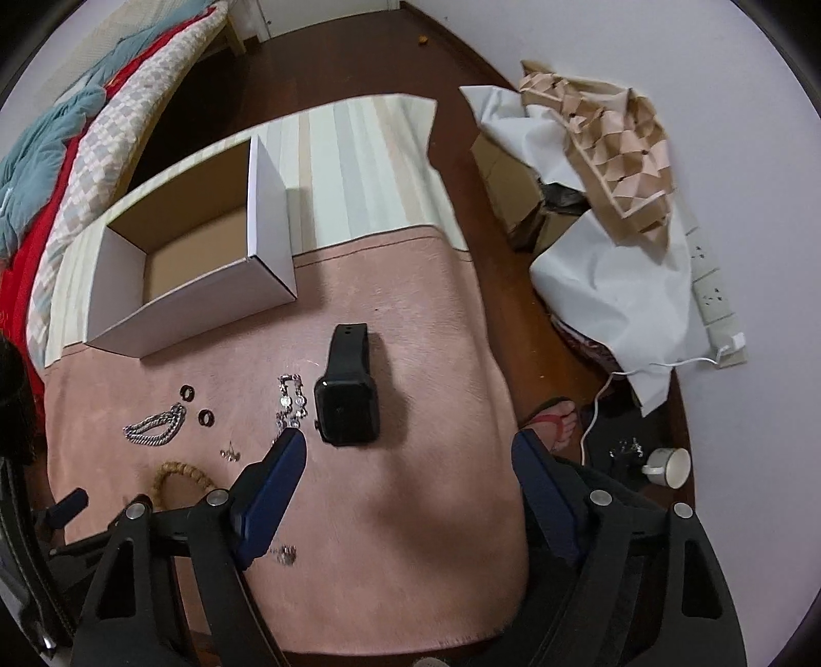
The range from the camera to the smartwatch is 15.9 cm.
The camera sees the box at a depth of 15.6 cm.
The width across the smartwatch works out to 3.2 cm.
